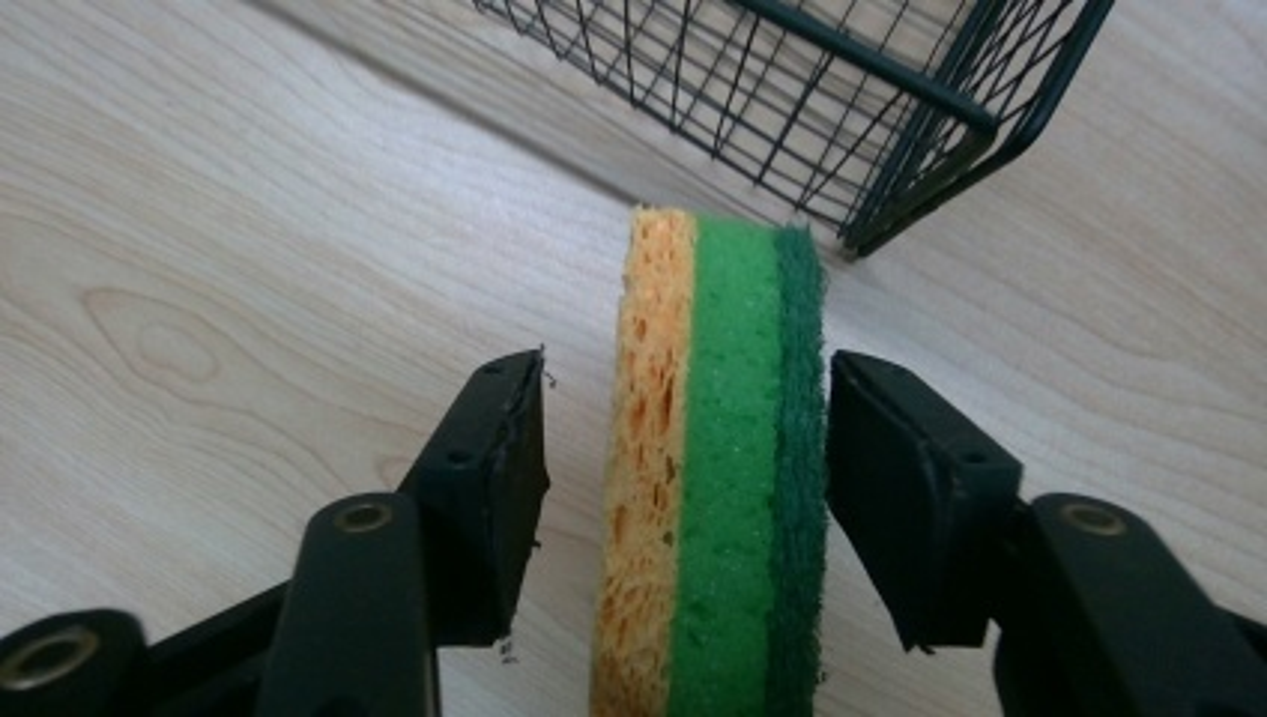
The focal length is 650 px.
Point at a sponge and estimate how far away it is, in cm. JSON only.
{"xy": [715, 542], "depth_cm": 7.4}
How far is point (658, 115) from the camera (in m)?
0.178
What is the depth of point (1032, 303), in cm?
17.3
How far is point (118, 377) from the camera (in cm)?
18.0
